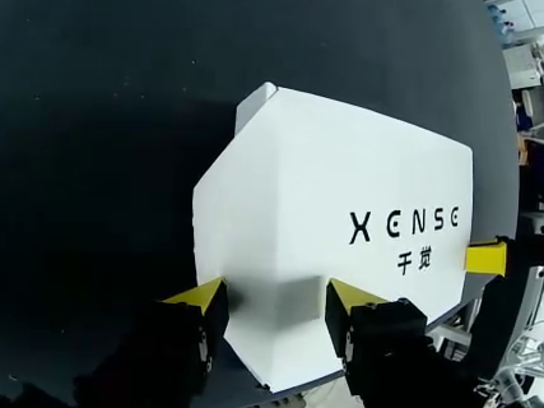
**So how far away from us is point 357,93 in this picture?**
172 mm

**So how far away from us is the box at 338,205 in this picture?**
117 mm

**So how far away from us is point 298,75 in this picture?**
151 mm

**So how far away from us is point 288,301 in this picture?**
110 mm

